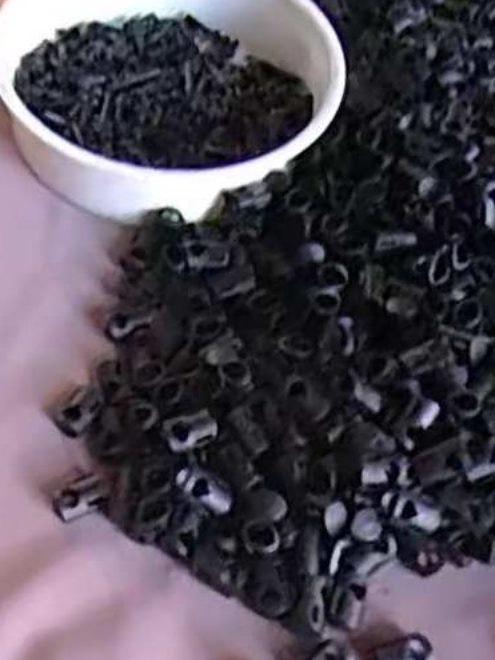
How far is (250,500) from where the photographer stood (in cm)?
31.9

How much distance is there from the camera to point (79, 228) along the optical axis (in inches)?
15.55

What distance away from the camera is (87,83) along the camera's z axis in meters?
0.424

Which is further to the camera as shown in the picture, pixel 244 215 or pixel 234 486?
pixel 244 215

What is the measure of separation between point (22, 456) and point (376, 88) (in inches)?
9.47

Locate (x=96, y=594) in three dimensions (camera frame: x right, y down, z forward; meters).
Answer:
(-0.053, 0.092, 0.306)

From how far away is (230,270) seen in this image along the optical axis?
375 millimetres

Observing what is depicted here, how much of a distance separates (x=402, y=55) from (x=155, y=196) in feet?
0.501

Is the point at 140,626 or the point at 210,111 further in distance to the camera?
the point at 210,111

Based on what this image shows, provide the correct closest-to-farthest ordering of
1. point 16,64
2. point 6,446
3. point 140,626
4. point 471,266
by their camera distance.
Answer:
1. point 140,626
2. point 6,446
3. point 471,266
4. point 16,64

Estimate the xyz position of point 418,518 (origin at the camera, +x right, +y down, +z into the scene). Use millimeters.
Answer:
(60, 67, 321)

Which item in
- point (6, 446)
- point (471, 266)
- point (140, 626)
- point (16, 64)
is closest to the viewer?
point (140, 626)

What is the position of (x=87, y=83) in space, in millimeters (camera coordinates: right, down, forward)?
(-79, -121, 424)

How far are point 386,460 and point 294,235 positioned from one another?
107 mm

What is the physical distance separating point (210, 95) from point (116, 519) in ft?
0.716

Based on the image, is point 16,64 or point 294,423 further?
point 16,64

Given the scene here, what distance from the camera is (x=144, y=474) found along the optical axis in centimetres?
32.1

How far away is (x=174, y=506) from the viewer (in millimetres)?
315

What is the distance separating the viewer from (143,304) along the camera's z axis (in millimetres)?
369

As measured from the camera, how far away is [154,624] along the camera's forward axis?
0.305 metres

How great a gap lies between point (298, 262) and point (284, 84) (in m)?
0.124

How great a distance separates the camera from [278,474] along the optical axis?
322mm

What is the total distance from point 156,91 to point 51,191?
7.3 cm
